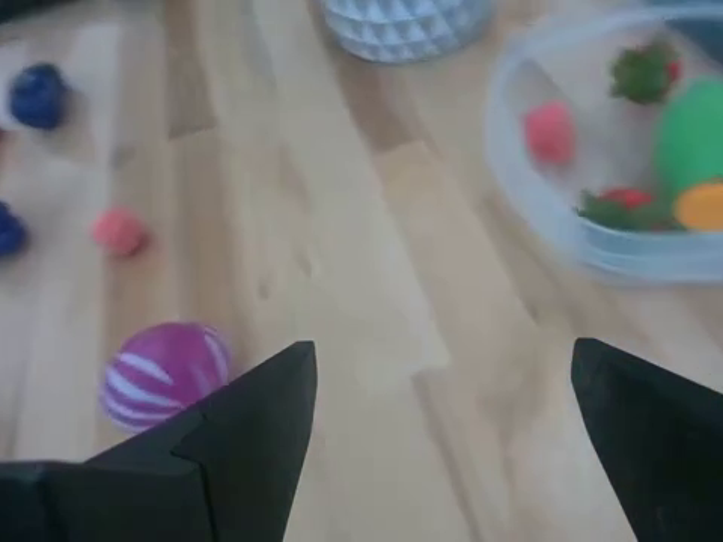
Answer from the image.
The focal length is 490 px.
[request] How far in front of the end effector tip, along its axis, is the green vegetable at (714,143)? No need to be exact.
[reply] 5 in ahead.
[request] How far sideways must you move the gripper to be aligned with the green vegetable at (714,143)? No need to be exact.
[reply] That's 5 in to the right.
